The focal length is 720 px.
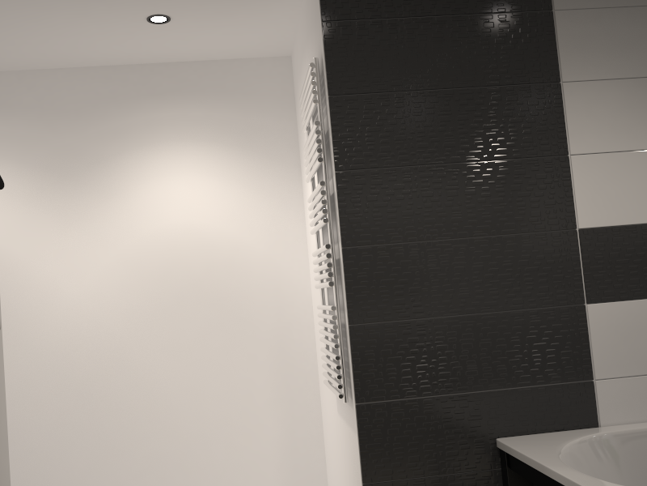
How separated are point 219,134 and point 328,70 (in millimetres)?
1267

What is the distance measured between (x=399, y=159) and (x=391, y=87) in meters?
0.27

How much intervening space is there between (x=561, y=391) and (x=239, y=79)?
2253mm

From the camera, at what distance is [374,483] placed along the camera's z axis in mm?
2544

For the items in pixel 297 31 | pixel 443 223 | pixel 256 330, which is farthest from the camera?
pixel 256 330

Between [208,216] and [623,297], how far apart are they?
2.03 m

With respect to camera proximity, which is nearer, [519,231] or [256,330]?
[519,231]

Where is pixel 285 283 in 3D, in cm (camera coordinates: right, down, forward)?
(-20, 21, 375)

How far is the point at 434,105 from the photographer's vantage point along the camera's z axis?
106 inches

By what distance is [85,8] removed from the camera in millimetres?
3009

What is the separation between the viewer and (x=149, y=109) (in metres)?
3.74

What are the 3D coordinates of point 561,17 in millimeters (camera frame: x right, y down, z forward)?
(907, -859, 2766)

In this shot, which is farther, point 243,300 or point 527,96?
point 243,300

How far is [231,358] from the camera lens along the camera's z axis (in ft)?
12.1

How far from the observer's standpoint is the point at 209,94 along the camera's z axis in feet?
12.4

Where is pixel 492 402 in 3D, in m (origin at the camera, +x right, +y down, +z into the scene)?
(0.61, 0.58, 2.62)

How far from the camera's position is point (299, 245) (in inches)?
149

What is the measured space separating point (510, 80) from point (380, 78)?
1.63 ft

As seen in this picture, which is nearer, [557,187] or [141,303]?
[557,187]

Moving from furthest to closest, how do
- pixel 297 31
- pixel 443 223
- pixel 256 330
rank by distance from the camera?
1. pixel 256 330
2. pixel 297 31
3. pixel 443 223

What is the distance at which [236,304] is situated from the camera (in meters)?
3.71

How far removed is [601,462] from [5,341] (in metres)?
2.79

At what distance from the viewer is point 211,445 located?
12.0 ft
